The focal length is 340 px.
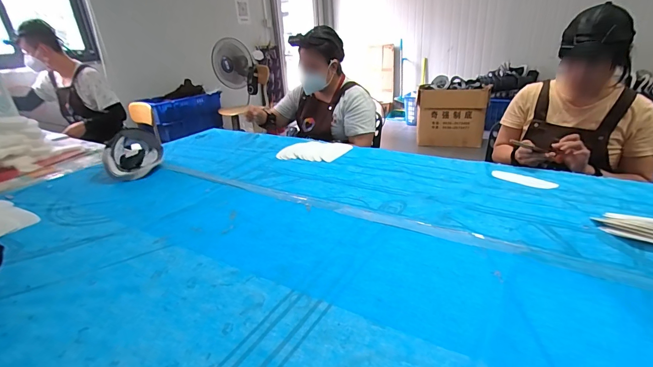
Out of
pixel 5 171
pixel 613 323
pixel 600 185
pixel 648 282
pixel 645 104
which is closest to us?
pixel 613 323

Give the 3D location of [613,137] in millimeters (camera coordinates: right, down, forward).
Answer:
(887, -141, 1056)

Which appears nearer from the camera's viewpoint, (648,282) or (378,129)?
(648,282)

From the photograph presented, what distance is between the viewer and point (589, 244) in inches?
26.59

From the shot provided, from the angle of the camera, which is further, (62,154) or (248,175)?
(62,154)

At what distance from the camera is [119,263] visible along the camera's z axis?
742 mm

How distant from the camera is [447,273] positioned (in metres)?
0.611

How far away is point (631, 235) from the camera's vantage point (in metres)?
0.693

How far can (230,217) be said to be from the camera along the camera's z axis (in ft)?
2.865

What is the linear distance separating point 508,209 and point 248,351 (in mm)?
658

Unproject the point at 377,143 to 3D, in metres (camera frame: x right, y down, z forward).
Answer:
(0.269, -0.211, 1.799)

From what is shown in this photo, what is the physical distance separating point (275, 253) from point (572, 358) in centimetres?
50.8

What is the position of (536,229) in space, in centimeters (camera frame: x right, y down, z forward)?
(45.0, 9.8, 73.4)

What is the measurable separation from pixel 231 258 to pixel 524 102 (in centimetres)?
113.4

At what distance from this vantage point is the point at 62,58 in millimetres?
2214

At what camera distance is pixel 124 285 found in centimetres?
66.8

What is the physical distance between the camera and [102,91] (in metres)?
2.352

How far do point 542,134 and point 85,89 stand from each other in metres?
2.633

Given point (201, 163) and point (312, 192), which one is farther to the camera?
point (201, 163)

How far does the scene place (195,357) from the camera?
491 mm

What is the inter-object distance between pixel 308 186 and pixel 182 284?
463mm

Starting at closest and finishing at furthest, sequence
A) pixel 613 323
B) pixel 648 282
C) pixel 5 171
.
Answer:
pixel 613 323, pixel 648 282, pixel 5 171

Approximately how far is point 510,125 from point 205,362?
4.119 feet
